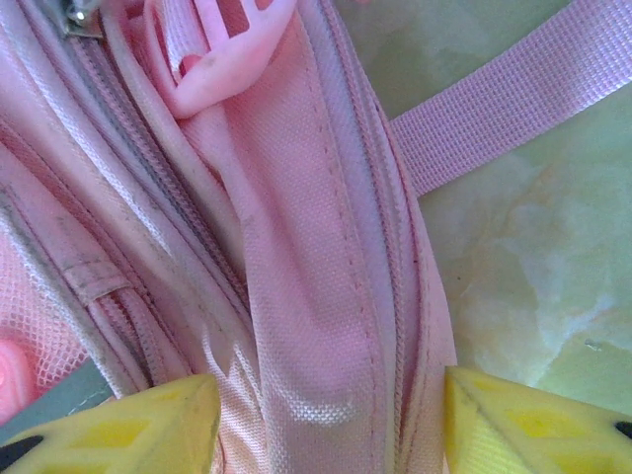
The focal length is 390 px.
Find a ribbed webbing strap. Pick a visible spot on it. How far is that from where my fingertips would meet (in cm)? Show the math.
Where the fingertips would meet: pixel (326, 388), depth ≈ 9.3 cm
Ribbed webbing strap: pixel (514, 94), depth ≈ 10.8 cm
Forward = object depth - fingertip depth = 10.8 - 9.3 = 1.5 cm
Right of the fingertips ≈ 5.4 cm
Down from the fingertips ≈ -7.7 cm
Total distance = √(forward² + right² + down²) = √(1.5² + 5.4² + (-7.7)²) = 9.5 cm
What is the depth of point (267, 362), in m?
0.075
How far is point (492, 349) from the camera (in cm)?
11.6
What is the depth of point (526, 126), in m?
0.107
